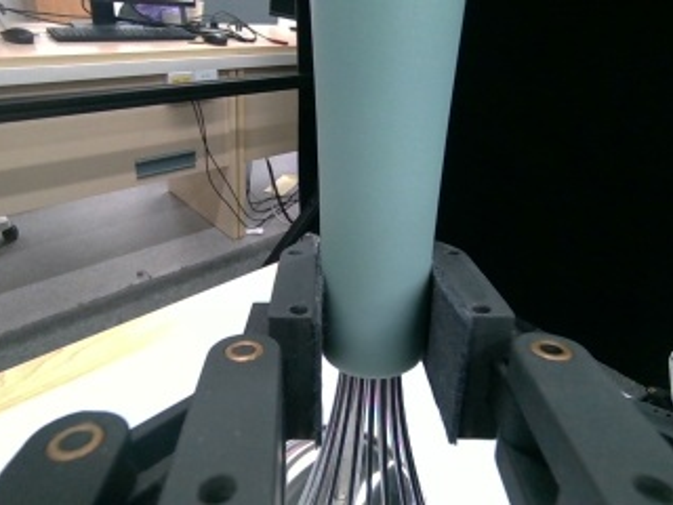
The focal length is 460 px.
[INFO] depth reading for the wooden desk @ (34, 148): 48.6 in
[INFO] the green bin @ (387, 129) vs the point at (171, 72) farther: green bin not found
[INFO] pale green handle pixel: (381, 190)
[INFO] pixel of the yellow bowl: not in view
